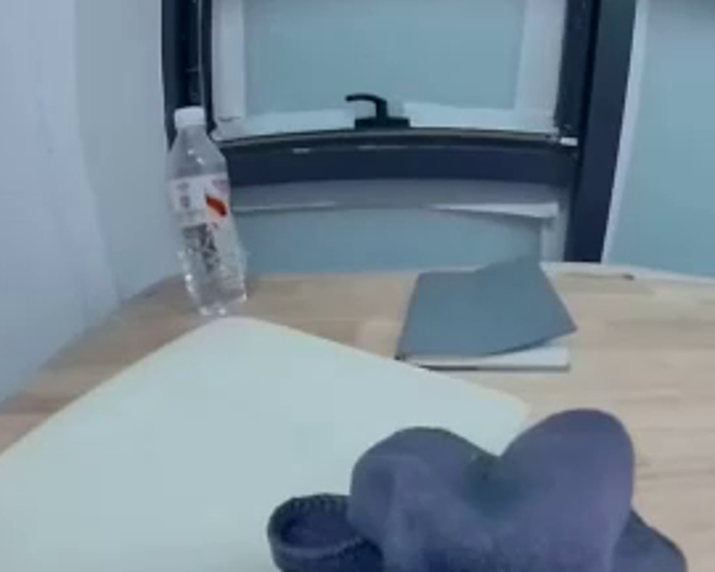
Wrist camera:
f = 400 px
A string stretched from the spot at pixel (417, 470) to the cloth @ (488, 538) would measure 3.0 centimeters.
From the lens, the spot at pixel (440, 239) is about 98.0 centimeters away.
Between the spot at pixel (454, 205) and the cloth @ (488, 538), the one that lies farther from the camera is the spot at pixel (454, 205).
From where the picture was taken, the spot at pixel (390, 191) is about 95.6 centimeters away.
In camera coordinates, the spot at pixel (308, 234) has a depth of 104.5 centimeters.
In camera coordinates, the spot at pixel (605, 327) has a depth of 36.1 centimeters.
